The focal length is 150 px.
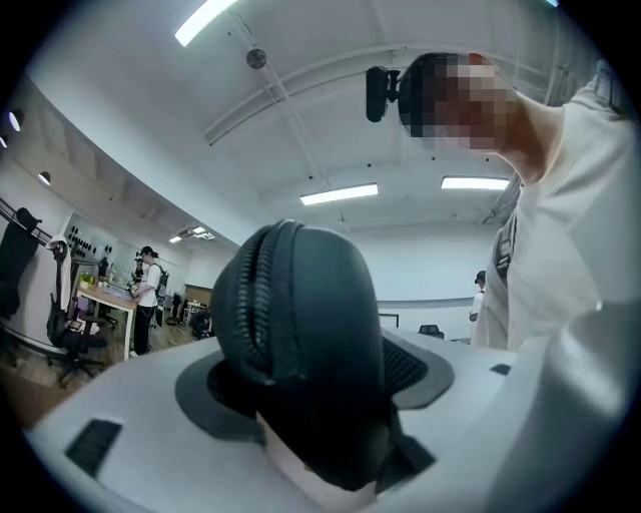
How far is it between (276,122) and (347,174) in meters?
1.42

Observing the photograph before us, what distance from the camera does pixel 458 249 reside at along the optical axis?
2.56 m

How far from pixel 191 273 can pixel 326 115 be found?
6.62 metres

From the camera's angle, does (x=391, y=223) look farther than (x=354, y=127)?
Yes

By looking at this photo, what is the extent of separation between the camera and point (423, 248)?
2843 mm

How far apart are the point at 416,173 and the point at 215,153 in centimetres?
346.9

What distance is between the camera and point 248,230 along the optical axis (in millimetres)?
2845

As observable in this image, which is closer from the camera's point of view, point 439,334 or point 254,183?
point 439,334

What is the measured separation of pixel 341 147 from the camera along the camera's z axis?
6.763 feet

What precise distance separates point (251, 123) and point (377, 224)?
3050 mm

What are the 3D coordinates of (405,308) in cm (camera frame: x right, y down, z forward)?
(168.8, 103.6, 264.9)

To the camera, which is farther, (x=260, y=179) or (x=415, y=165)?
(x=260, y=179)

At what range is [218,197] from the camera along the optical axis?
219.3 centimetres

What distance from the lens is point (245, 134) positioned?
1.82m

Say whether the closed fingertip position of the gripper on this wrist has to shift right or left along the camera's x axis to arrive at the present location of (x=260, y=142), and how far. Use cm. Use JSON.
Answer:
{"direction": "left", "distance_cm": 95.3}

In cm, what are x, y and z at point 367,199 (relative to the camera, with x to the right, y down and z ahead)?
(97.2, -112.4, 288.5)

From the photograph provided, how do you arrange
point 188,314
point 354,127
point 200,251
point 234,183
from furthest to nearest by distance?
point 200,251, point 188,314, point 234,183, point 354,127

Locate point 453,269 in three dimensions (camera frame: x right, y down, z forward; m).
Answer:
(2.746, 0.280, 2.498)

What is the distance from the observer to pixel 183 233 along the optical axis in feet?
12.13

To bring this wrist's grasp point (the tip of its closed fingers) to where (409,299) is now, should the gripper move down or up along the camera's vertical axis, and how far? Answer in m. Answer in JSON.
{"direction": "down", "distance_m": 0.801}

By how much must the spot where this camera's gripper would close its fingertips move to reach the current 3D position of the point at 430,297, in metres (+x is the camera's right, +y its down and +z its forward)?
(2.158, 0.761, 2.401)

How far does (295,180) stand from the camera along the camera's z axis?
2750 mm

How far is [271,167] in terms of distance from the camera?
2.52m

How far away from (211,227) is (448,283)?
4.41 meters

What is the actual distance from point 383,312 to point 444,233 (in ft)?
7.15

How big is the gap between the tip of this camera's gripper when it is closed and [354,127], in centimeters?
253.0

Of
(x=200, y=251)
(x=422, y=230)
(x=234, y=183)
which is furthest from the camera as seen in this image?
(x=200, y=251)
